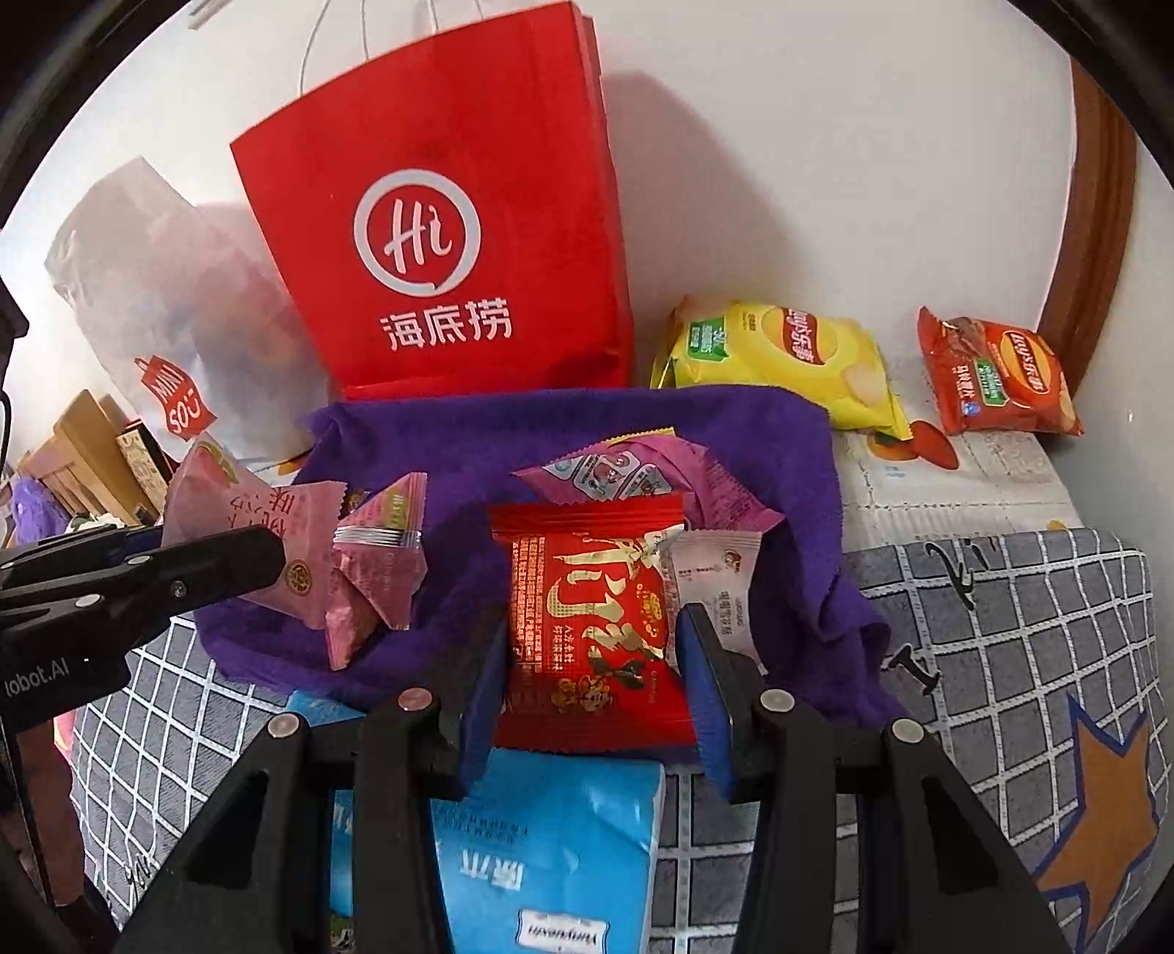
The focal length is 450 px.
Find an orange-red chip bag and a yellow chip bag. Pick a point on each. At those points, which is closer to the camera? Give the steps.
Orange-red chip bag: pixel (593, 684), depth ≈ 10.0 cm
Yellow chip bag: pixel (719, 343), depth ≈ 28.9 cm
Comparison: 10.0 < 28.9
Answer: orange-red chip bag
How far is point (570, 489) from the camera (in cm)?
20.4
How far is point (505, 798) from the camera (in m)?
0.119
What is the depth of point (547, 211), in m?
0.203
